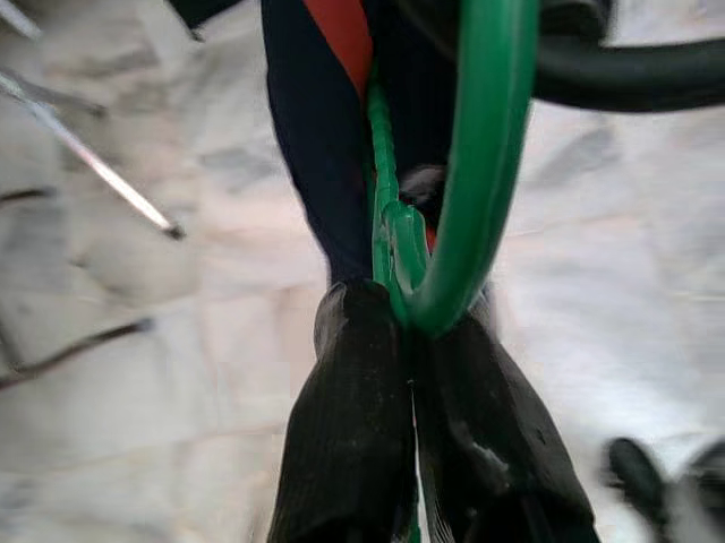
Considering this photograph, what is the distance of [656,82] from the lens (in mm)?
70

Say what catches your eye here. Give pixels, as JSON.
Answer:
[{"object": "green hanger", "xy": [476, 170]}]

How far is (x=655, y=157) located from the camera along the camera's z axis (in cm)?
90.2

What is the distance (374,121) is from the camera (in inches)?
5.04

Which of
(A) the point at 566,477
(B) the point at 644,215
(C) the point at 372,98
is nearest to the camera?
(A) the point at 566,477

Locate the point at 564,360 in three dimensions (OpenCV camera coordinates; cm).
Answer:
(35.0, 15.9, 81.3)

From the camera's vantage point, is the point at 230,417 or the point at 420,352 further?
the point at 230,417

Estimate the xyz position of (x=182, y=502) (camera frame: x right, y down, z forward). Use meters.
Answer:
(-0.348, 0.436, 0.854)

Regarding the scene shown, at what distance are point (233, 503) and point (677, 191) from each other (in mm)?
1031

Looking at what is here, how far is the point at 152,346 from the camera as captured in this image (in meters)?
0.93

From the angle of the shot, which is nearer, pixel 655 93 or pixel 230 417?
pixel 655 93

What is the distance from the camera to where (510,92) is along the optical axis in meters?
0.06

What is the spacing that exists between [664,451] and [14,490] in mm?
1198

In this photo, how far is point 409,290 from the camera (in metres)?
0.07

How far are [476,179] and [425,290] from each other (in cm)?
1.8

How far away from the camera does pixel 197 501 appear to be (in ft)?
2.79

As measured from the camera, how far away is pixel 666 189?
884 mm

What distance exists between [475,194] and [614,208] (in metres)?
0.95
